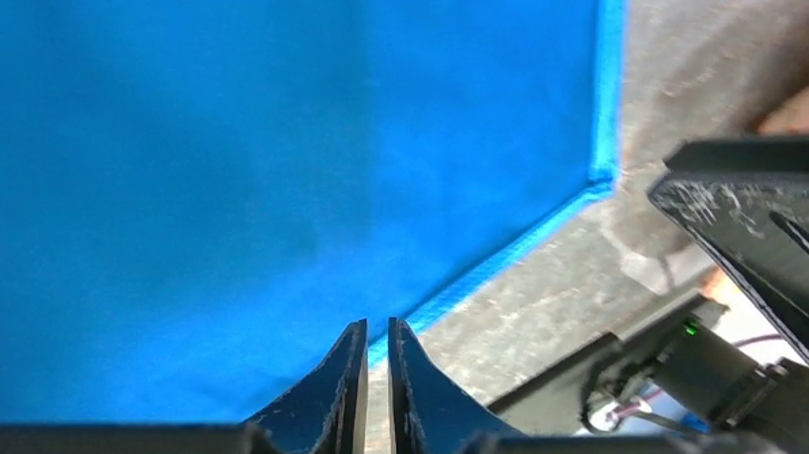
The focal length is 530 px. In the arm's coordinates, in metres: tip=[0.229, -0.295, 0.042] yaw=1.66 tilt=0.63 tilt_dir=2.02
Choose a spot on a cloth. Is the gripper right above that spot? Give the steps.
Cloth: pixel (221, 151)
Spot straight below the gripper: (319, 273)
Gap right in the image: about -0.024 m
Gap up in the image: about 0.050 m
Image right, in the arm's axes = (cos(yaw), sin(yaw)) = (cos(1.66), sin(1.66)) = (-0.089, 0.996)
Image up, in the arm's axes = (-sin(yaw), cos(yaw)) = (-0.996, -0.089)
Move = gap right * image right + gap up * image up = -0.024 * (-0.089, 0.996) + 0.050 * (-0.996, -0.089) = (-0.048, -0.028) m
New position = tip + move = (0.229, -0.295) + (-0.048, -0.028) = (0.181, -0.323) m
Distance to move = sqrt((-0.048)^2 + (-0.028)^2) = 0.056 m
Lined up (within 0.02 m)? 0.056 >= 0.02, so no
